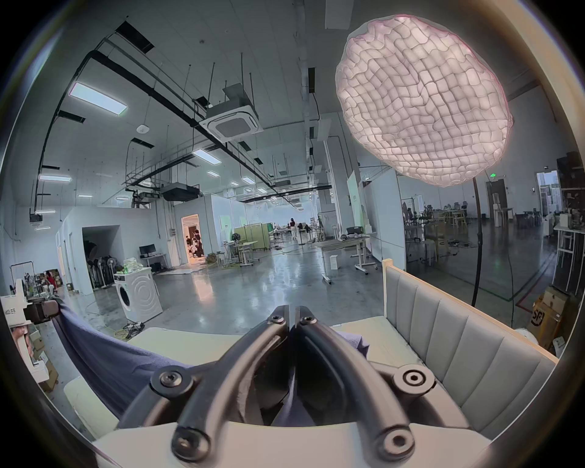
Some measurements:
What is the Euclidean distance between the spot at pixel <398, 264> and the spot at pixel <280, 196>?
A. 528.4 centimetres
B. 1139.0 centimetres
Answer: A
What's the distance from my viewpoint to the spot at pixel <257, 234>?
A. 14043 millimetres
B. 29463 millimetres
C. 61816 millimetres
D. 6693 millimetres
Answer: D
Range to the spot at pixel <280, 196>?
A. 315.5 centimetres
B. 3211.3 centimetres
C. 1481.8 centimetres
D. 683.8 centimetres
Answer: D
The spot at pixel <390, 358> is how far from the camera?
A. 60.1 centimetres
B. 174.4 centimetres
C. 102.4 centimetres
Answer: A
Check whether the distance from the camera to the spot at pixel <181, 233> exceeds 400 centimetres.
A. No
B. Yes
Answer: B
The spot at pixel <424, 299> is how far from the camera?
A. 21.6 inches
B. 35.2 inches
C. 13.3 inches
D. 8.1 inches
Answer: A
